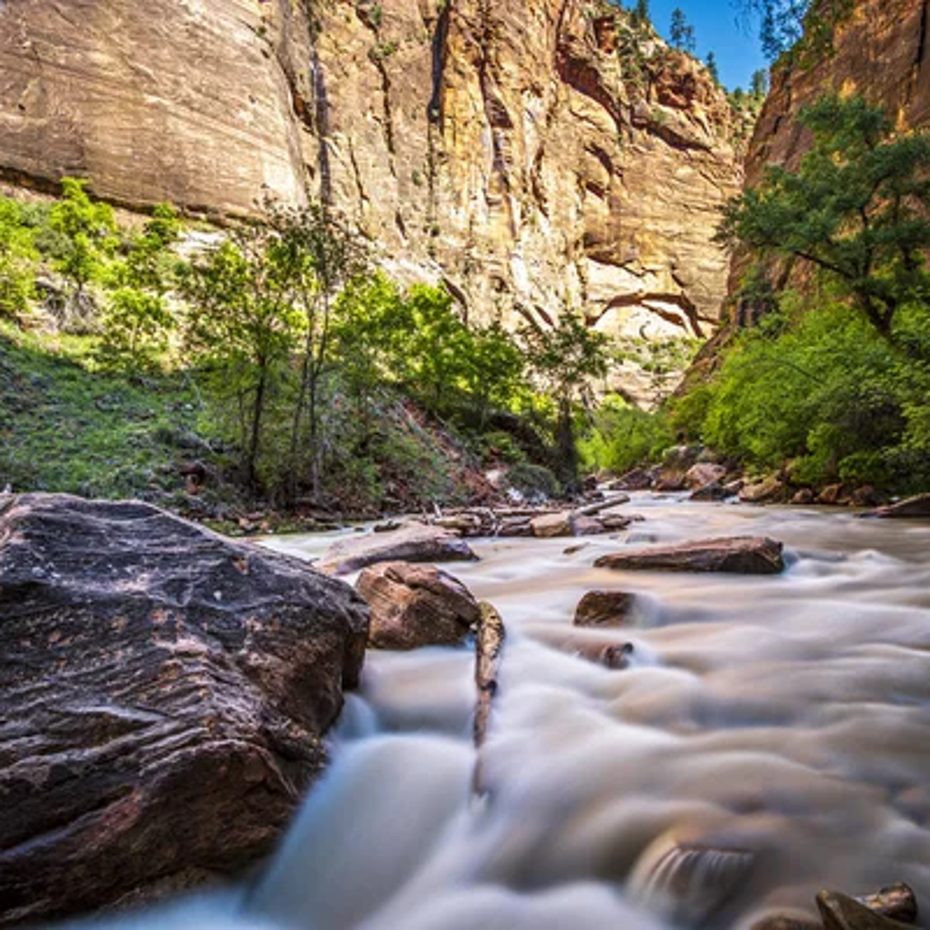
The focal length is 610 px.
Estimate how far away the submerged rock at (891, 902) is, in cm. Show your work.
Edge pixels: (856, 896), (917, 919)
Actual size ≈ 19.7 cm
Size in pixels = sqrt((917 - 856)^2 + (919 - 896)^2) = 65 px
Distance from the camera = focal length * actual size / size in pixels = 610 * 19.7 / 65 = 184.9 cm
